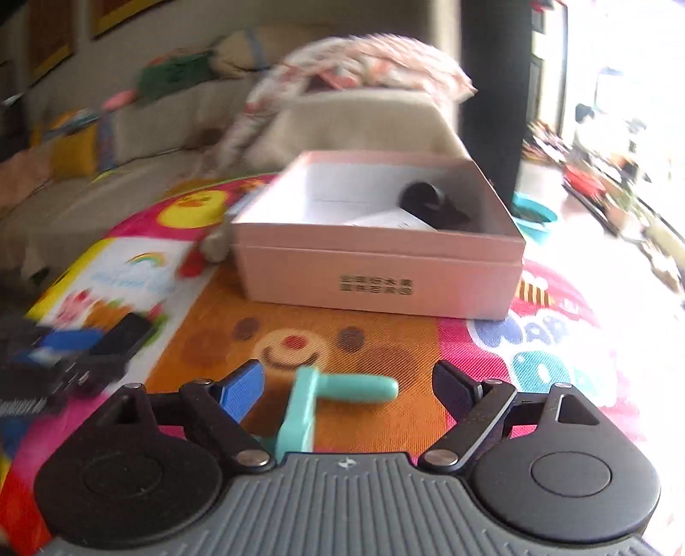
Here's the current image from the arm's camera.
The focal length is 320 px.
[INFO] the surface at (567, 180)-the surface at (121, 195) closer to camera: the surface at (121, 195)
[INFO] camera depth of the surface at (188, 245): 32.8 centimeters
[INFO] depth at the surface at (514, 406): 8.1 centimeters
[INFO] the surface at (380, 347) camera depth: 21.1 centimeters
[INFO] the surface at (354, 345) depth value: 21.4 centimeters
[INFO] est. distance the surface at (514, 406) to the surface at (121, 195): 102.8 centimeters
[INFO] the surface at (439, 163) distance to camera: 34.2 centimeters
